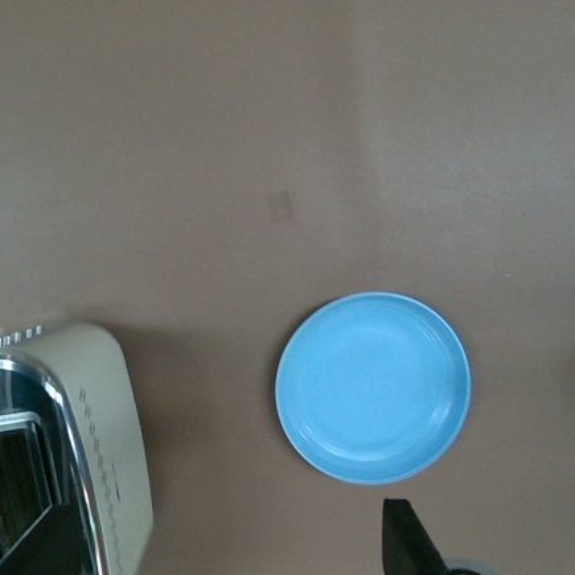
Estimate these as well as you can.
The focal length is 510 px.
| the blue plate at (373,385) fingertip range (mm) | 389 |
| gripper lateral delta to the toaster at (29,406) (mm; count right as positive) | -150 |
